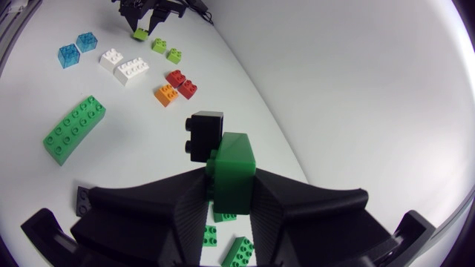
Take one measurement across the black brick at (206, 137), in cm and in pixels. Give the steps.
Real span ~ 2.0 cm
Endpoints: (191, 137), (221, 137)
Span in the image = 221 - 191 = 30 px
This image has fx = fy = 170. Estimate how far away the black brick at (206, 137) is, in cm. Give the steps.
Distance from the camera = focal length * real span / span in the image = 170 * 2.0 / 30 = 11.3 cm
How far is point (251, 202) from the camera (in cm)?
7.9
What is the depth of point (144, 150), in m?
0.21
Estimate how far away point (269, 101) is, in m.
0.77
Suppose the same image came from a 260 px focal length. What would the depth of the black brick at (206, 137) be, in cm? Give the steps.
Distance from the camera = focal length * real span / span in the image = 260 * 2.0 / 30 = 17.3 cm
